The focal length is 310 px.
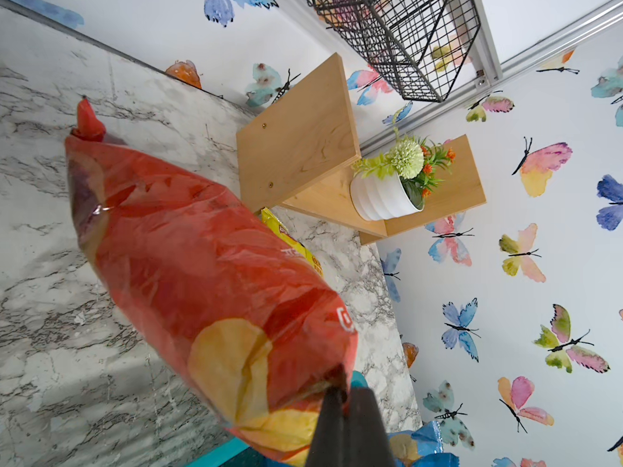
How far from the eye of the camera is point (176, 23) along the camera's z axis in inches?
16.81

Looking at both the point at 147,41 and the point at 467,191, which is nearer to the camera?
the point at 147,41

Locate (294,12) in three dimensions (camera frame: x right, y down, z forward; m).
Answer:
(-0.022, -0.298, 0.449)

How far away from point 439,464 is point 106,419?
0.322 meters

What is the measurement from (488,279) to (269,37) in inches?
26.16

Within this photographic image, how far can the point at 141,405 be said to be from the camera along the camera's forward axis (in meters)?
0.339

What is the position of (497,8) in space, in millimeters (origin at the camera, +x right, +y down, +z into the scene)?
(337, -380, 522)

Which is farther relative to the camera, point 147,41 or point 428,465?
point 147,41

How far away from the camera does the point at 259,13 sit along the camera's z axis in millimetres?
439

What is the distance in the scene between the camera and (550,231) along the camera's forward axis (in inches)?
25.09

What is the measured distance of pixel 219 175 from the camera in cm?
49.3

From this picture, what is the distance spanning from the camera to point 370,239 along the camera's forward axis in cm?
75.5

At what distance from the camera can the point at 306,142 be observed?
1.421 ft

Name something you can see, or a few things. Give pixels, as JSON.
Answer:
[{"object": "red chip bag", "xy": [204, 269]}]

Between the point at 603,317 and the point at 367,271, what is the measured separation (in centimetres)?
49.3

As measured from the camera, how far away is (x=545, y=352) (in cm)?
64.2

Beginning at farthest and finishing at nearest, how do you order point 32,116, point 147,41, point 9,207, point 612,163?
point 612,163 → point 147,41 → point 32,116 → point 9,207

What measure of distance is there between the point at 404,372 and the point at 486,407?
0.672ft
